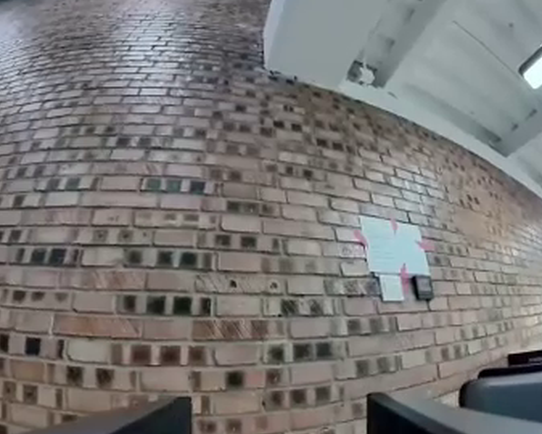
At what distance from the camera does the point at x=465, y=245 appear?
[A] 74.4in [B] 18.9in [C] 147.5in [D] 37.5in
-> D
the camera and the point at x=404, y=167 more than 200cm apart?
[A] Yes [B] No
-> B
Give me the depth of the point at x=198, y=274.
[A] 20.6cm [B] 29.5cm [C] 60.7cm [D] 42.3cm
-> C
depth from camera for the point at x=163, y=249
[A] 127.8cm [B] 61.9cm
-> B
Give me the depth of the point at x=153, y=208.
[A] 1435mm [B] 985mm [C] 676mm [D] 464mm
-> C
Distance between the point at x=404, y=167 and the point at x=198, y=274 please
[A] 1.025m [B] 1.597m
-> A
